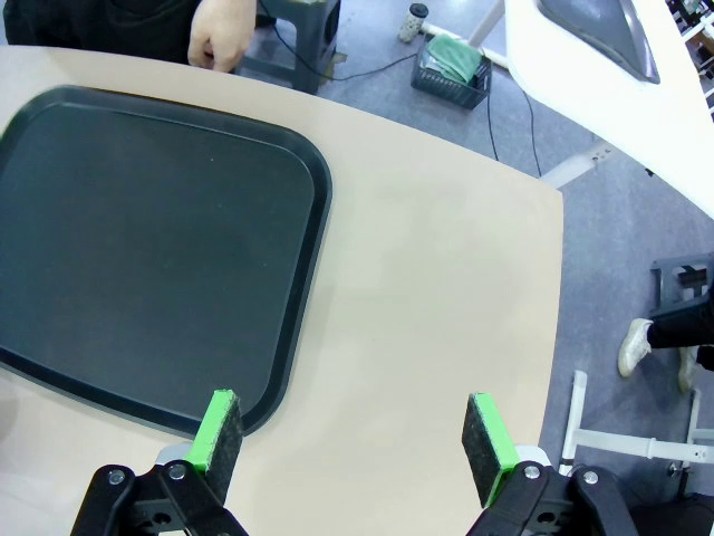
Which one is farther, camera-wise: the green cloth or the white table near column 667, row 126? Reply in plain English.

The green cloth, I'd say.

